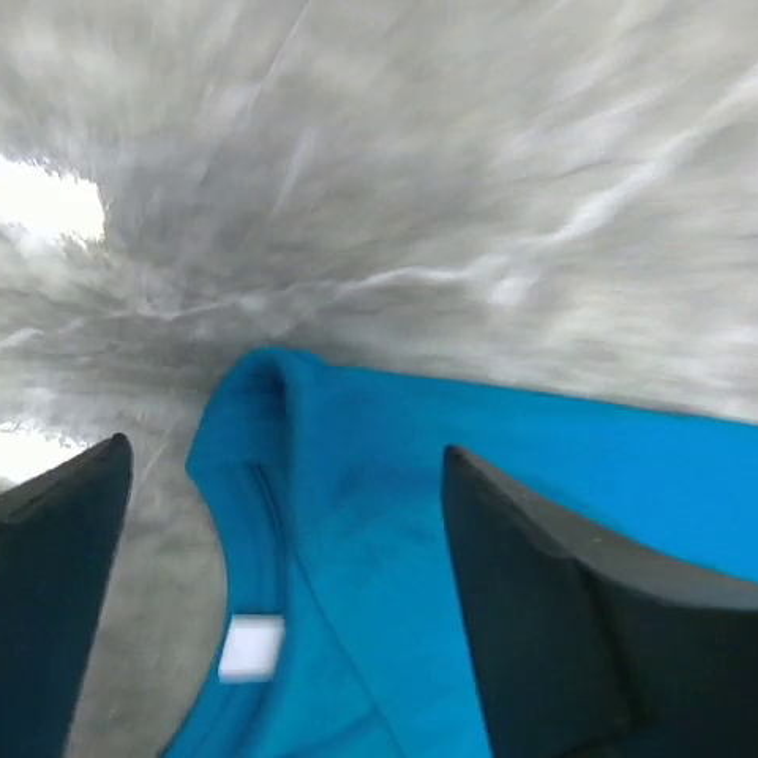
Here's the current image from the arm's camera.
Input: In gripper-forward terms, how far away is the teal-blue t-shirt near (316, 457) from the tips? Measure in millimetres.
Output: ~43 mm
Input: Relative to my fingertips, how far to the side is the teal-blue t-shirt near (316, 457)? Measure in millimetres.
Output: 8 mm right
